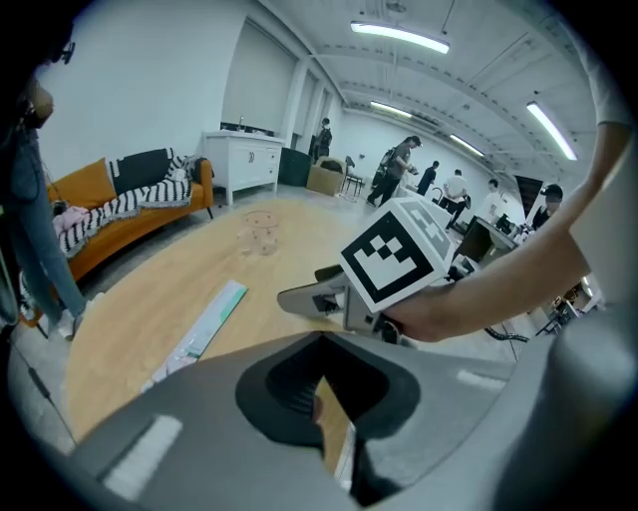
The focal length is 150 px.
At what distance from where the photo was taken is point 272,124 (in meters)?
2.182

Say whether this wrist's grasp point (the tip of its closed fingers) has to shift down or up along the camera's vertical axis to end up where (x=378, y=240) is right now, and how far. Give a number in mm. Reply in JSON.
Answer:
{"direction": "up", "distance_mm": 66}

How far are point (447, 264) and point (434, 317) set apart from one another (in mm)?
57

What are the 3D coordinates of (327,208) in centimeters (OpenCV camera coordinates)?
(9.3, -71.9, 215.0)

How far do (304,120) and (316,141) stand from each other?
62.6 cm

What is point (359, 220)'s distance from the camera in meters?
2.070

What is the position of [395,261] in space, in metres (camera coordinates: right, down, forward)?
(0.053, 0.004, 0.102)

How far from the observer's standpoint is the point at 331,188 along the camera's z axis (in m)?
2.721

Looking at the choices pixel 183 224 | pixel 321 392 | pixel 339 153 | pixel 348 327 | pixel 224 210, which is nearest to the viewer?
pixel 348 327

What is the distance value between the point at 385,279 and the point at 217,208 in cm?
187.3

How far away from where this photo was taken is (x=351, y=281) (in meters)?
0.129

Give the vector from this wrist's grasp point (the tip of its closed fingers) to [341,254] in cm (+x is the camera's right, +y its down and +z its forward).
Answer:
(0.9, -5.6, 1.7)

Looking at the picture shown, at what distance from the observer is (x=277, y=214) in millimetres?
566

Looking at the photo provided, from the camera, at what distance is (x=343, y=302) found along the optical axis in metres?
0.147

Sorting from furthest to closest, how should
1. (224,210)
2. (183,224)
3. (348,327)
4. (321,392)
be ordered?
(224,210)
(183,224)
(321,392)
(348,327)

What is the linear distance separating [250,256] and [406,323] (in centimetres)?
34.0

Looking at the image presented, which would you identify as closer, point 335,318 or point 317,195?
point 335,318

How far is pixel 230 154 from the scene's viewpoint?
1.238 meters

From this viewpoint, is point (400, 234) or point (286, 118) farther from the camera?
point (286, 118)

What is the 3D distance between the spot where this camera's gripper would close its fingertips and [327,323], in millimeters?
164

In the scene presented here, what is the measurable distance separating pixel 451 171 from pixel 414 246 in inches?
243.49

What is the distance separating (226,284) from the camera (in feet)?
0.859

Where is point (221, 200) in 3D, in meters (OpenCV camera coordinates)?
(-1.240, -0.713, 1.624)

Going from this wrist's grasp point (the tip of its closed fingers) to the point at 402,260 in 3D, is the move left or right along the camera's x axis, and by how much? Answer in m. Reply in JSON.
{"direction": "right", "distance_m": 0.049}

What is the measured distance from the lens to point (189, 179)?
3.029 ft

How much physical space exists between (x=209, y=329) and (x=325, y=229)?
1.534 feet

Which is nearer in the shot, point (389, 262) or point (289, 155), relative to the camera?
point (389, 262)
